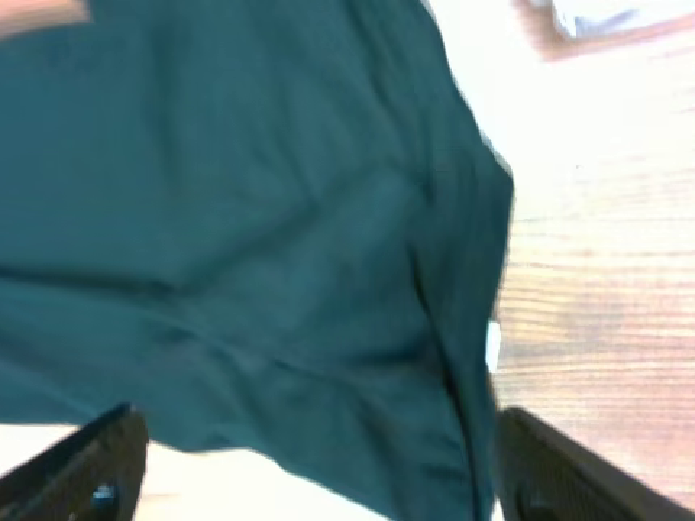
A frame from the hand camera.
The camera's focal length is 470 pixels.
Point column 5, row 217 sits 337mm from the camera.
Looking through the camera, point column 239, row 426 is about 325mm away.
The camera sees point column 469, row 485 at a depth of 308mm.
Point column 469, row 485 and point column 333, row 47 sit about 287mm from each other.
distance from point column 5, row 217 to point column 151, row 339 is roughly 148mm
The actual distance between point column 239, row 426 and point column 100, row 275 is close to 149mm.
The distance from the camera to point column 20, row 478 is 60mm.
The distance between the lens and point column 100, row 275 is 332mm.
